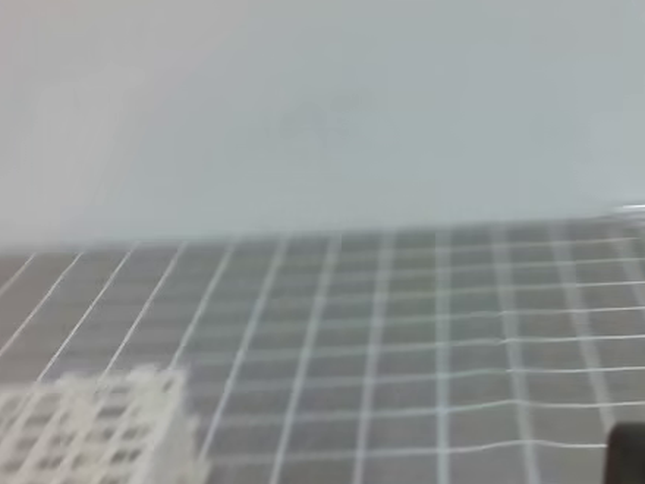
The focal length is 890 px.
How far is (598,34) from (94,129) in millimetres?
415

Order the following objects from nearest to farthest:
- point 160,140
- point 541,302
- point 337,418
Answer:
point 337,418 → point 541,302 → point 160,140

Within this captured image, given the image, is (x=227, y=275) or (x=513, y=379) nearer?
(x=513, y=379)

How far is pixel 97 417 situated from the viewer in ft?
1.423

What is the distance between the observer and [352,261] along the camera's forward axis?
70.3cm

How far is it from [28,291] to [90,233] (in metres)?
0.104

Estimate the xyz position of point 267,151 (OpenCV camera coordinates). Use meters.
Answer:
(-0.046, -0.075, 0.748)

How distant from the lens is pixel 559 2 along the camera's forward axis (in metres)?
0.668

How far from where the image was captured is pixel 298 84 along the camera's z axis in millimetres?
720

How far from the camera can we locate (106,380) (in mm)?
459

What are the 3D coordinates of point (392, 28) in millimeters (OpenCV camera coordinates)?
(53, -161, 690)

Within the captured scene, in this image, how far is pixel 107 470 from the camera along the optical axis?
396 mm

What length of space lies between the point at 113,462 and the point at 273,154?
392 mm

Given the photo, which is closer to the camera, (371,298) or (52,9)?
(371,298)

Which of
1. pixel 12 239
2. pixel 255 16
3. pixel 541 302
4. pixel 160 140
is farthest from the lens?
pixel 12 239

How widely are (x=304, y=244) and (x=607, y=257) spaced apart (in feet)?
0.790

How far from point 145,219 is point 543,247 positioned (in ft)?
1.125

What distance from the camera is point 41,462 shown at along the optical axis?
0.410m

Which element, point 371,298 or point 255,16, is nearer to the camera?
point 371,298

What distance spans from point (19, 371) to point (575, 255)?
1.347 ft

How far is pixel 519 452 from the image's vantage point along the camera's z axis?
470 mm

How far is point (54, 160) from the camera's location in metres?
0.801

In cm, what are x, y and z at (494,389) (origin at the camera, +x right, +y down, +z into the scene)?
(10.2, 8.8, 52.6)
